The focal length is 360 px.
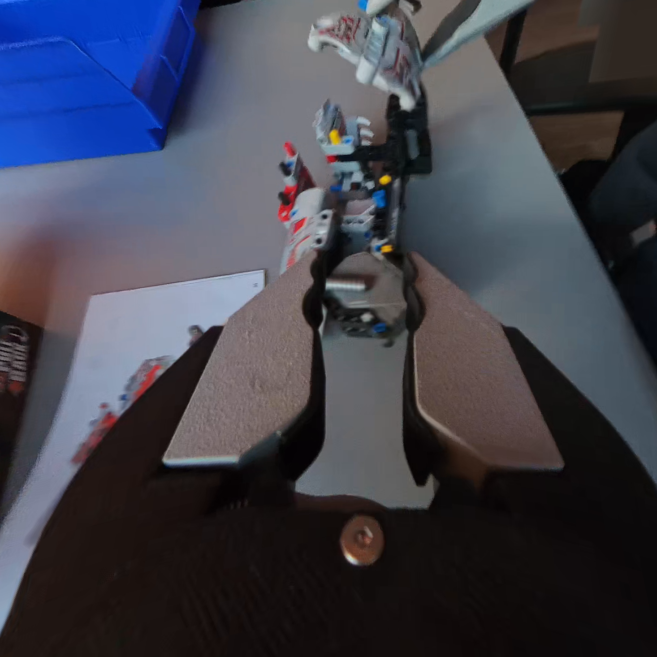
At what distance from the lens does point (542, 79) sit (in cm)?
31.6

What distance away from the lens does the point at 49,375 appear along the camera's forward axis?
10.18 inches

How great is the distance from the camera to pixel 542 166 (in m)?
0.244

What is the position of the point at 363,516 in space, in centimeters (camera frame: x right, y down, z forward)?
(0.6, 2.7, 5.6)

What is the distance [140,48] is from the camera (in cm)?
38.7

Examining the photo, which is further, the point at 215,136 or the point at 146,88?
the point at 215,136

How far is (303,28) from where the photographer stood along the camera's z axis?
355mm

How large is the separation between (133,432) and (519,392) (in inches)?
3.00

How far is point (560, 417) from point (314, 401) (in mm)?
49

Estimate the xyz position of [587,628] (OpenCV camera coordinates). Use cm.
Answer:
(3.1, 3.5, 4.4)

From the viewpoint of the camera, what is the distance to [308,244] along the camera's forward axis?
0.168 meters

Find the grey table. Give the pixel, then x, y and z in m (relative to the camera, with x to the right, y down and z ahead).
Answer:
(216, 138), at (-0.098, -0.172, 0.316)

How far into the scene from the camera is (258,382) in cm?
8.2

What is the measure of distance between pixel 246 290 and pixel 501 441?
0.212 metres

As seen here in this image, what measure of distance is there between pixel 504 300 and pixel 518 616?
0.201 meters

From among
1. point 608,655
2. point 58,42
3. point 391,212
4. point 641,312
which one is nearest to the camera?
point 608,655

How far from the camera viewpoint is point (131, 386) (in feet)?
0.800

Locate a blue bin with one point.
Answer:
(52, 35)

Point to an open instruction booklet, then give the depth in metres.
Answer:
[159, 347], 0.251 metres

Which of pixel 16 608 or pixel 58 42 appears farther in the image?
pixel 58 42
